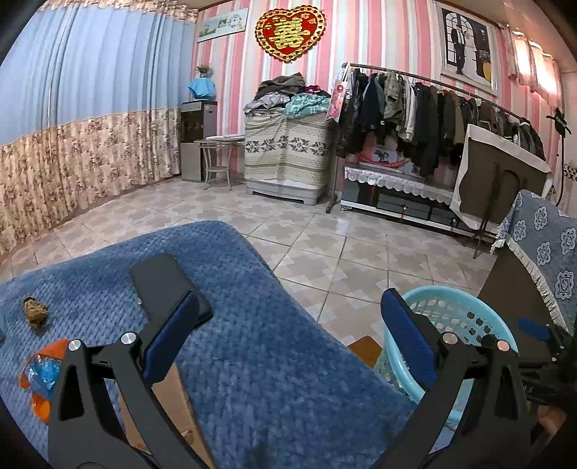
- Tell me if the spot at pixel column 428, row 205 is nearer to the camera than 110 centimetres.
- no
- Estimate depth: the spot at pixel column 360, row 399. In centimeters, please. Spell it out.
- sixteen centimetres
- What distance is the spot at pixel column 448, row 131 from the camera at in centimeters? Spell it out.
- one hundred twenty-eight centimetres
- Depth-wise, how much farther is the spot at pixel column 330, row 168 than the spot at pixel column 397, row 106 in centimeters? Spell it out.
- sixty-seven centimetres
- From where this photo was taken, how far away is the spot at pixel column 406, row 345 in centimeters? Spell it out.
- seven centimetres
